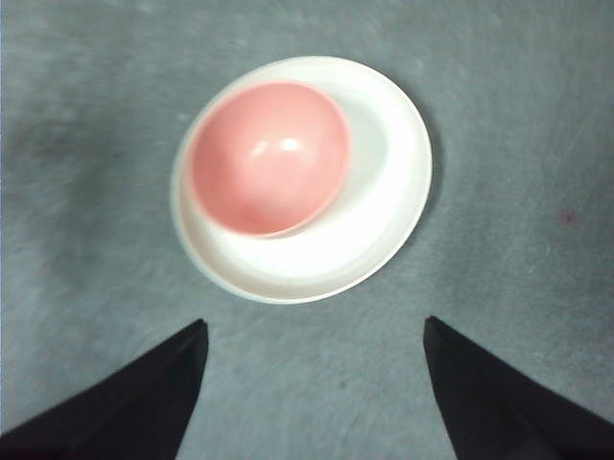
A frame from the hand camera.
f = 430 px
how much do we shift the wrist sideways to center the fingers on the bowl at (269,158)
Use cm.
Just about 4.0 centimeters left.

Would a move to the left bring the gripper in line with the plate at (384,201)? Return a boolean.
false

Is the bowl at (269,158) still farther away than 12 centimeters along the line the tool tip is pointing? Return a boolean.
true

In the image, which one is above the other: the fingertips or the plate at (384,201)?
The plate at (384,201) appears above the fingertips in the image.

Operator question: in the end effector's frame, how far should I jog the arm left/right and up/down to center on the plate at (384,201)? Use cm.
You'd move 5.4 centimeters right and 3.0 centimeters down.

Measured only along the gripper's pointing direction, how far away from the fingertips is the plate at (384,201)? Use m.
0.219 meters more.

